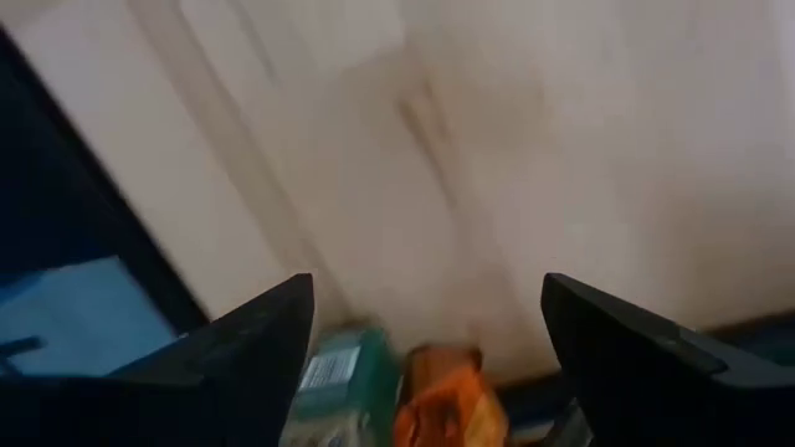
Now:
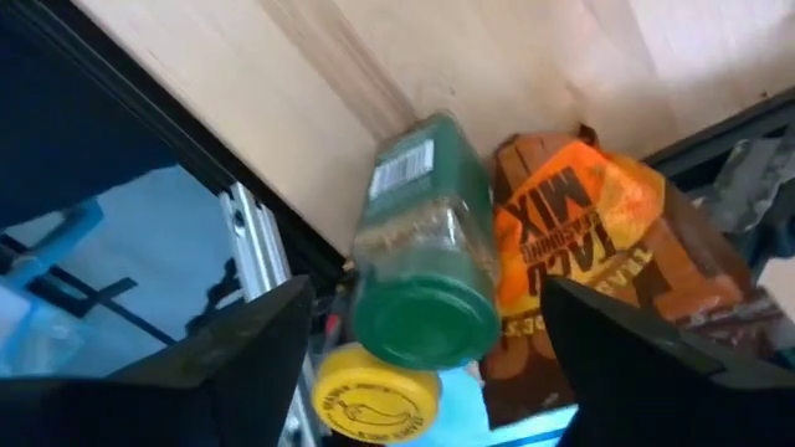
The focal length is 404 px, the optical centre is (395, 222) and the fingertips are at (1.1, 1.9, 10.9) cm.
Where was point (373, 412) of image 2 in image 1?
out of view
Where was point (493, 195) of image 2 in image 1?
[400, 394]
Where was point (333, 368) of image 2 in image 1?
out of view
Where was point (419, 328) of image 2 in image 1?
out of view
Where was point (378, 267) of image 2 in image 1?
out of view
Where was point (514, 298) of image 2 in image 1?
out of view
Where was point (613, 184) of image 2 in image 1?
[477, 414]
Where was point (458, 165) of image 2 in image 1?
[372, 377]
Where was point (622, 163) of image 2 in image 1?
[489, 399]
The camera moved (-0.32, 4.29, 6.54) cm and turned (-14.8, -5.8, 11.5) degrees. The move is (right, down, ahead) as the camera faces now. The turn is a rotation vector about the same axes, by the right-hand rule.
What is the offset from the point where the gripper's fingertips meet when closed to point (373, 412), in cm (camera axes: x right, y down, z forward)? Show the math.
Match in image 1: out of view, so can't triangulate
Depth: about 16.1 cm
Right of the camera = (x - centre x) * depth / focal length = (373 - 395) * 16.1 / 404 = -0.9 cm
Down from the camera = (y - centre y) * depth / focal length = (412 - 222) * 16.1 / 404 = 7.6 cm
Offset = (right, down, depth) - fingertips = (-0.9, 7.6, 16.1) - (1.1, 1.9, 10.9) = (-2.0, 5.7, 5.2) cm
Between the fingers? no
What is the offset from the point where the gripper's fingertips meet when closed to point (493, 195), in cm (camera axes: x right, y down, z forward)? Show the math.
Match in image 1: (400, 394)
Lens distortion: small
Corrected for the turn = (400, 394) rotated by (14.8, 5.8, -11.5) degrees = (461, 274)
Shift in y = 274 - 195 = 79 px
Pixels from centre = 274 - 222 = 52 px
Depth = (focal length * move down - pixels from centre * move ahead) / shift = (404 * 4.29 - 52 * 6.54) / 79 = (1733.16 - 340.08) / 79 = 1393.08 / 79 = 17.6 cm
Right of the camera = (x - centre x) * depth / focal length = (493 - 395) * 17.6 / 404 = 4.3 cm
Down from the camera = (y - centre y) * depth / focal length = (195 - 222) * 17.6 / 404 = -1.2 cm
Offset = (right, down, depth) - fingertips = (4.3, -1.2, 17.6) - (1.1, 1.9, 10.9) = (3.2, -3.1, 6.7) cm
Between the fingers? no
